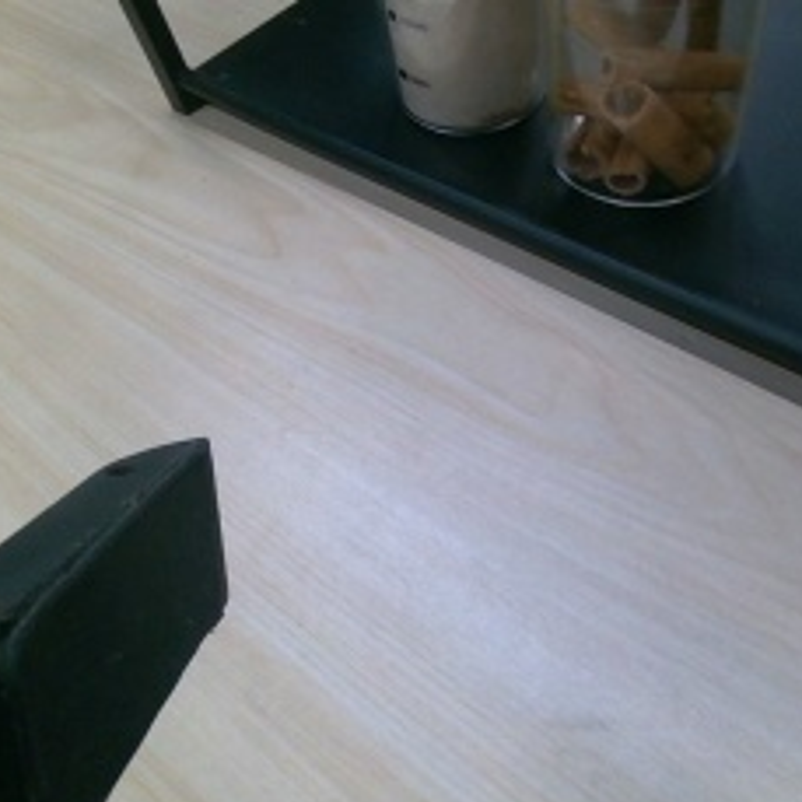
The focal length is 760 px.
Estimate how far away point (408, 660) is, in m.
0.18
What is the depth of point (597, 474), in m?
0.20
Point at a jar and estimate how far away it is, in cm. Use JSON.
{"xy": [653, 64], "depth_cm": 21.1}
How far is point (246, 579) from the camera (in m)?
0.19
